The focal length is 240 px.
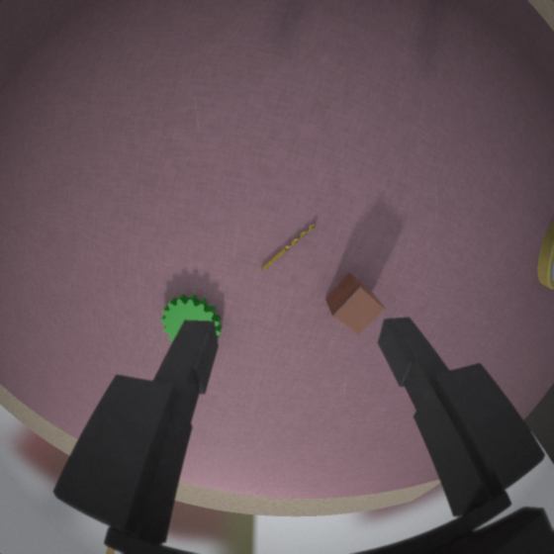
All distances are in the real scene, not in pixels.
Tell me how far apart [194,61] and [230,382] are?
269mm

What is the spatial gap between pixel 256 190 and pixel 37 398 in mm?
541

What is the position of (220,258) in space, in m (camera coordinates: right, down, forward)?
(-0.040, -0.013, 0.169)

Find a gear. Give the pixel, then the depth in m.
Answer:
(188,312), 0.174 m

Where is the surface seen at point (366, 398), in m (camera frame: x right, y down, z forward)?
(0.097, 0.132, 0.230)

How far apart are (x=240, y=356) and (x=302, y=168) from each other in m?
0.16

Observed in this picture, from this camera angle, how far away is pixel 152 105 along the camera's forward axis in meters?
0.13

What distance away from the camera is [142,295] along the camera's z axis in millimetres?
179

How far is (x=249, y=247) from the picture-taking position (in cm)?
16.7

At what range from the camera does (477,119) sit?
0.410 ft

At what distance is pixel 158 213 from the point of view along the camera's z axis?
0.16m

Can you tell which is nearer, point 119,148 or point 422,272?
point 119,148

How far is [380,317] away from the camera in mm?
190

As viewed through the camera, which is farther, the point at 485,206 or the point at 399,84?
the point at 485,206

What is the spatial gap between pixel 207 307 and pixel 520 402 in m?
0.68

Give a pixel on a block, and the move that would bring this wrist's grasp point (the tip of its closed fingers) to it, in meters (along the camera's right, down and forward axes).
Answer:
(354, 304), offset (0.040, -0.008, 0.047)

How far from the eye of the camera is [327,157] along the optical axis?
145 mm

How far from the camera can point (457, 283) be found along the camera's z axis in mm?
181
